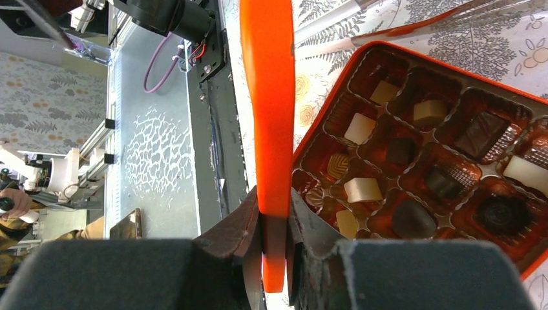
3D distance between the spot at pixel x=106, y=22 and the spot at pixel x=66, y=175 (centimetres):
75.9
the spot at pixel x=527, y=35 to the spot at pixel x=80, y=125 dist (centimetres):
240.2
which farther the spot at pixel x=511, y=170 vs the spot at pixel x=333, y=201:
spot at pixel x=333, y=201
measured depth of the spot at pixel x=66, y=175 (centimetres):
91.2
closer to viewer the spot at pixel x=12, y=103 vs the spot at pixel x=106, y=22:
spot at pixel x=106, y=22
